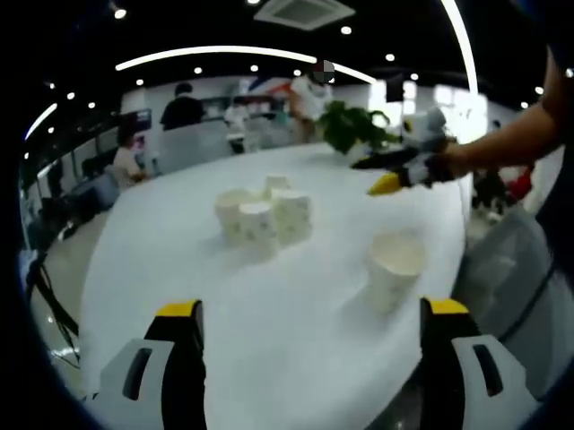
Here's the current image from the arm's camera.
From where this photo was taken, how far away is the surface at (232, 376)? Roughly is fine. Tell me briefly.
Maybe 137 millimeters.
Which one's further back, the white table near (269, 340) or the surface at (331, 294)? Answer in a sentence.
The surface at (331, 294) is further.
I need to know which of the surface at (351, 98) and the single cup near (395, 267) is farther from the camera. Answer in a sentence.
The surface at (351, 98) sits farther back.
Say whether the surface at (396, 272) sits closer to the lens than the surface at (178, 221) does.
Yes.
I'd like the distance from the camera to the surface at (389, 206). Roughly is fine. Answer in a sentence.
Its depth is about 477 millimeters.
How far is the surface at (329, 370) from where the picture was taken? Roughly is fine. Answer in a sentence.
The camera is 150 millimeters from the surface at (329, 370).
